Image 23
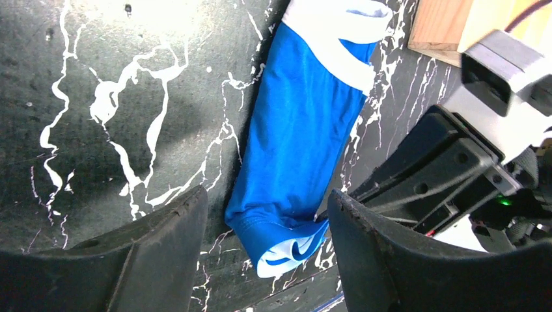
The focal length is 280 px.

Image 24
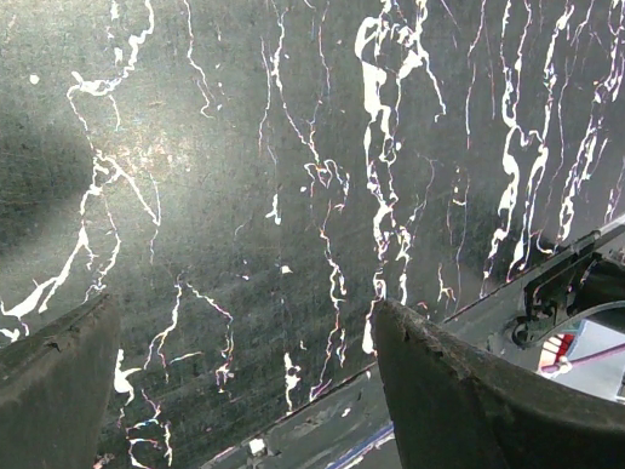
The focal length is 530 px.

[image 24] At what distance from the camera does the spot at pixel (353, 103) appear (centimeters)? 27.4 centimeters
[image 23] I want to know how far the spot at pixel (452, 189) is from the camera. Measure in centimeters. 19.8 centimeters
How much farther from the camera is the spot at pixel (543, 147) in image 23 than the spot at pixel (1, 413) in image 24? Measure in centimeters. 14.5 centimeters
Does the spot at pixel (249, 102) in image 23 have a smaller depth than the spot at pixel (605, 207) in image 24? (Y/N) Y
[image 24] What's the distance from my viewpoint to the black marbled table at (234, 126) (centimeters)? 22.9 centimeters
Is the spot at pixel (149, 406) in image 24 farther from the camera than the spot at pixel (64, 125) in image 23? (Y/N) Y
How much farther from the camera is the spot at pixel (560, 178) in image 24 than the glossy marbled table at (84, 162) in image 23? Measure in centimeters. 32.5 centimeters
